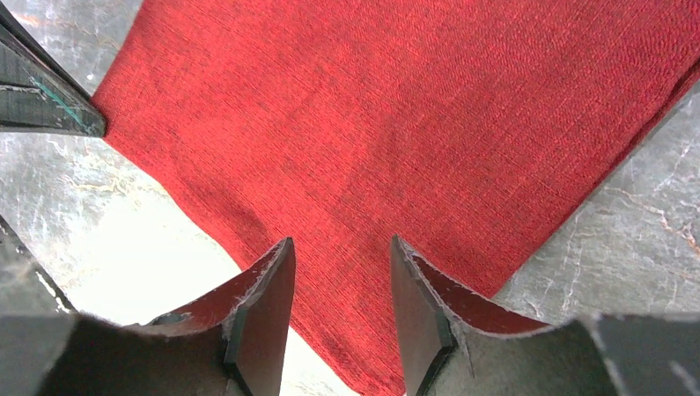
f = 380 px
- Give me the range from the camera to point column 208, row 158. [mm]
- Depth: 223 mm.
- What's the depth of point column 494, row 114 in this frame (mm)?
- 160 mm or so.
- Camera-to-point column 99, row 287 range (mm)?
- It's 278 mm away.
- Find how much deeper point column 275, row 99 is than point column 688, row 16 in this image. [mm]
- Point column 275, row 99 sits 69 mm further back.
- Point column 559, row 47 — depth (mm)?
- It's roughly 151 mm from the lens.
- Quick one: depth of point column 582, row 304 (mm)?
- Roughly 152 mm.
- If you measured straight from point column 559, row 47 to point column 99, row 287 with a ruler, what would you get (mm)?
- My estimate is 323 mm.
